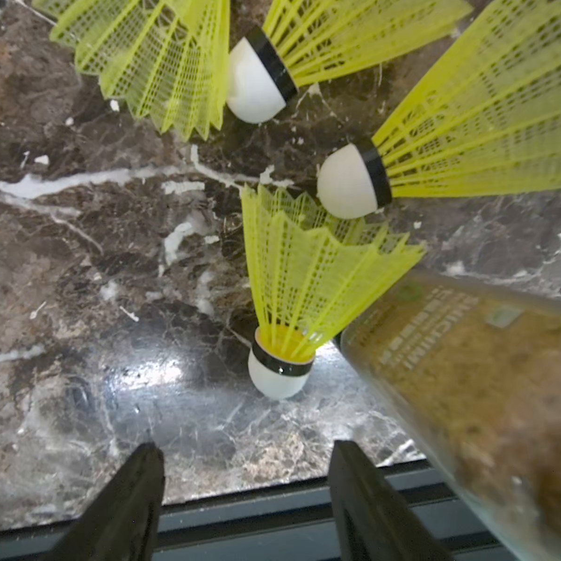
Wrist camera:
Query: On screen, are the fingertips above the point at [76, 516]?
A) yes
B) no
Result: A
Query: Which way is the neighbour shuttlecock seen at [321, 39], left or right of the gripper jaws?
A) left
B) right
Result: B
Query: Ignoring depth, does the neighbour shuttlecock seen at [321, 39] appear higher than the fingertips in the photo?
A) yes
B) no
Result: A
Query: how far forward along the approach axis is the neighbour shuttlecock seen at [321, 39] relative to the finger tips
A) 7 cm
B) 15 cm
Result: A
